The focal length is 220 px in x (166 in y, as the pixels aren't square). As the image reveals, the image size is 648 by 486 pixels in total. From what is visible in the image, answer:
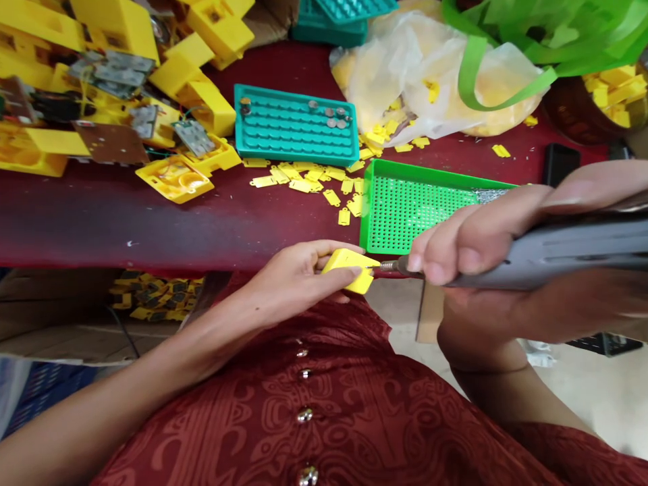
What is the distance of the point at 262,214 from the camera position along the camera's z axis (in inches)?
10.07

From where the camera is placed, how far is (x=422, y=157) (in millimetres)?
307

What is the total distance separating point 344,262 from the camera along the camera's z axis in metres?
0.191

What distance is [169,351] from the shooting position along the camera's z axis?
0.476 feet

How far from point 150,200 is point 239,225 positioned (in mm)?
90

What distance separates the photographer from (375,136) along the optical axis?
0.897 ft

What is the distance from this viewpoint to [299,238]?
10.15 inches

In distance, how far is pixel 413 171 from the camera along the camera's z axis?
0.831ft

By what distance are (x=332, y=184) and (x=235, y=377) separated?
259 mm

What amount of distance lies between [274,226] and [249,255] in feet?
0.168

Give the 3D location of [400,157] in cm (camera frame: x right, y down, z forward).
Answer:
(10.9, -16.1, 30.0)

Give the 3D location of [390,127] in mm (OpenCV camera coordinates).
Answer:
(92, -211, 294)

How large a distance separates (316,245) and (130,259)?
18.7 centimetres

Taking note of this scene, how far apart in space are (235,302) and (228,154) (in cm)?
18.7

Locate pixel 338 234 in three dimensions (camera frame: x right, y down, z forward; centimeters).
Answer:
(1.9, -1.3, 26.7)

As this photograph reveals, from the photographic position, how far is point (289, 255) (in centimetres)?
17.4

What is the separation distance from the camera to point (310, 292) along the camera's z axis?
5.86 inches
